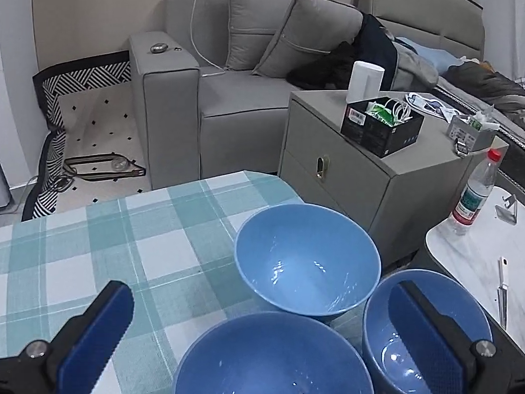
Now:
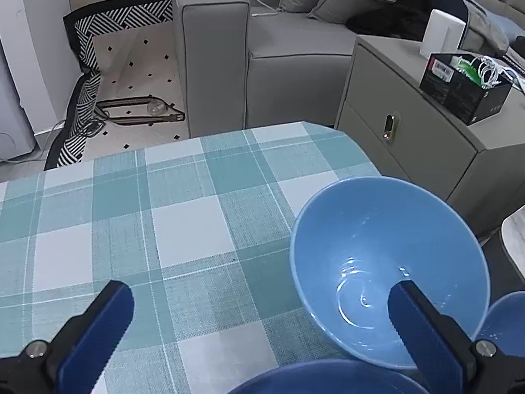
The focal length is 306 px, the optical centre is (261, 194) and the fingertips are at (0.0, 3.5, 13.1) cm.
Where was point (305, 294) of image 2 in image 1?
[253, 286]
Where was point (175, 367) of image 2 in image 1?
[164, 346]
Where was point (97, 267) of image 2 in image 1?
[98, 283]
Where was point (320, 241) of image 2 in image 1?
[257, 252]
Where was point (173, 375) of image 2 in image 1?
[163, 351]
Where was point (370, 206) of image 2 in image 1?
[291, 225]
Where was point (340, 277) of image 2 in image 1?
[274, 275]
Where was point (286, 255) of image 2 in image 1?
[235, 263]
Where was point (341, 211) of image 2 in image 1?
[269, 229]
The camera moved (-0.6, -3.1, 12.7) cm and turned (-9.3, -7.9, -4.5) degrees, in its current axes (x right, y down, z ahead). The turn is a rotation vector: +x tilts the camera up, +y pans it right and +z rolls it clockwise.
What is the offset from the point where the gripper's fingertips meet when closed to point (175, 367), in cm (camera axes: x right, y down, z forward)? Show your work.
Match in image 1: (164, 346)
Lens distortion: significant, but it mostly cancels in the depth
Corrected for the turn = (164, 346) rotated by (9.3, 7.9, 4.5) degrees = (205, 279)
Parallax in y = 279 − 367 = -88 px
Pixels from centre = 279 − 194 = 85 px
Depth = (focal length × move down − pixels from centre × move ahead) / parallax = (306 × (-3.1) − 85 × 12.7) / (-88) = (-948.6 − 1079.5) / (-88) = -2028.1 / (-88) = 23.0 cm
Right of the camera ≈ -7.6 cm
Down from the camera ≈ 15.2 cm
Offset = (right, down, depth) − fingertips = (-7.6, 15.2, 23.0) − (0.0, 3.5, 13.1) = (-7.6, 11.7, 9.9) cm
Between the fingers? no
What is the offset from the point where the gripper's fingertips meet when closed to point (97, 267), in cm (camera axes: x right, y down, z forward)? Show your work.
Match in image 1: (98, 283)
Lens distortion: too large to triangulate
Depth by eye ≈ 27.6 cm
Right of the camera ≈ -16.9 cm
Down from the camera ≈ 7.5 cm
Offset = (right, down, depth) − fingertips = (-16.9, 7.5, 27.6) − (0.0, 3.5, 13.1) = (-16.9, 4.0, 14.5) cm
Between the fingers? no
